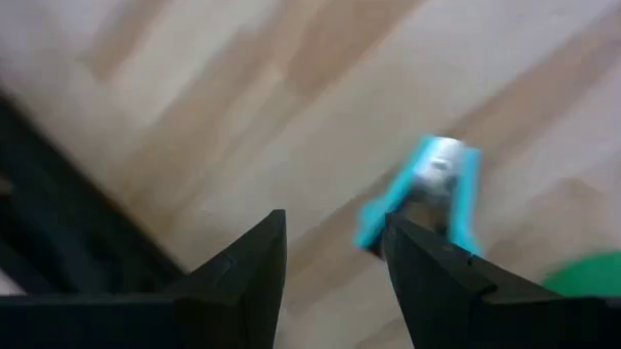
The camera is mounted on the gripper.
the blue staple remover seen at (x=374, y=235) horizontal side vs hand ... right
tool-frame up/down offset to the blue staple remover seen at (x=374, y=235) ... 3 cm down
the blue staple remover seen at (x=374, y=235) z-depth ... 16 cm
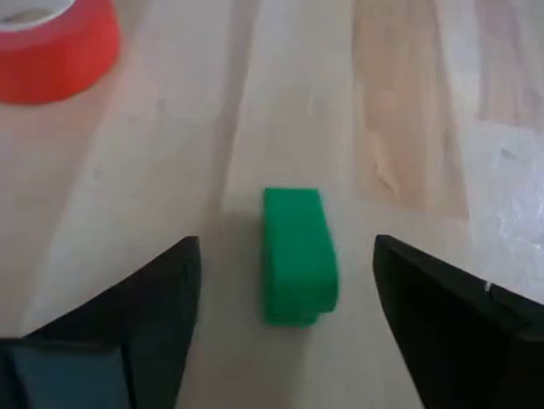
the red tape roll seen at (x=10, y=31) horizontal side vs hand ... left
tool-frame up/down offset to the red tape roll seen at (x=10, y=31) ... 6 cm up
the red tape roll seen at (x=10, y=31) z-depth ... 12 cm
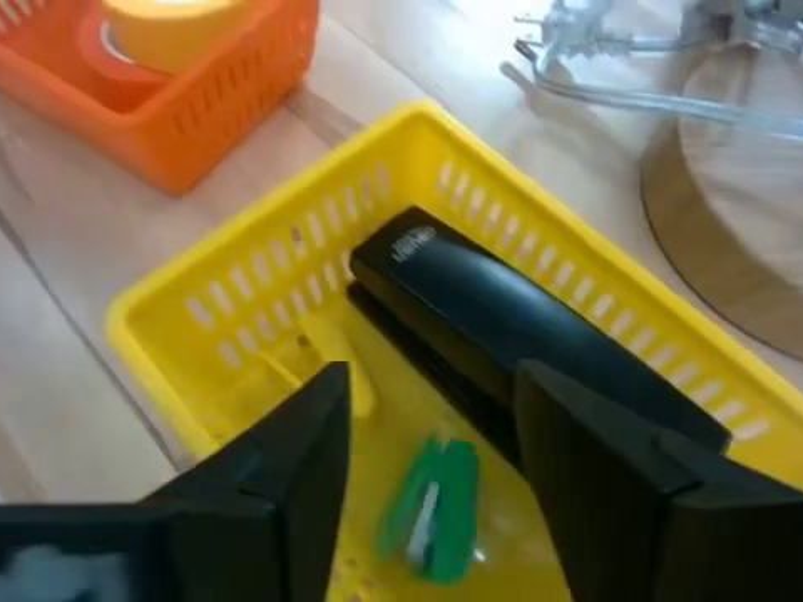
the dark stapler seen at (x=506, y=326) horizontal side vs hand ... right
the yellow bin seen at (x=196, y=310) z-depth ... 15 cm
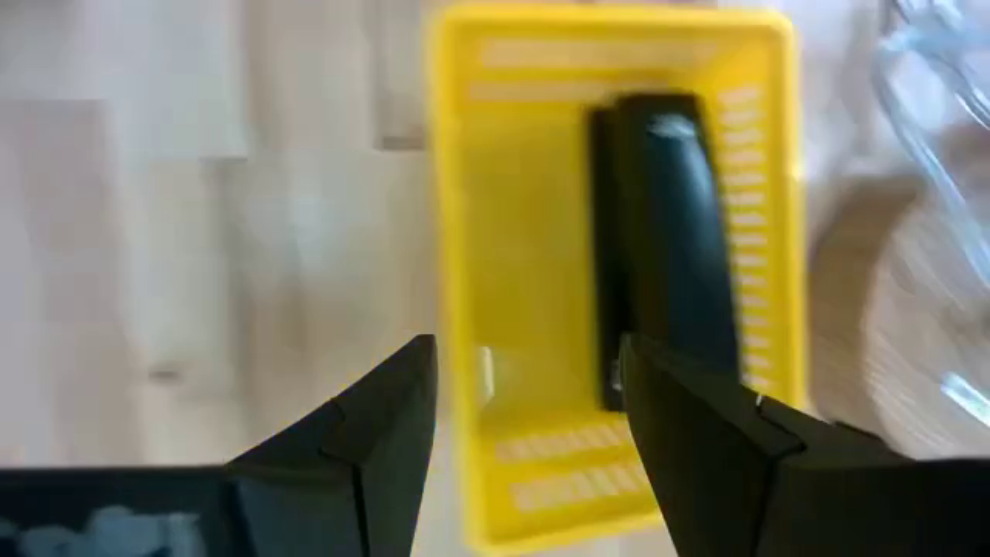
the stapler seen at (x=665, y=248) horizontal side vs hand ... right
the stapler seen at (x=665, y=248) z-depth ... 16 cm
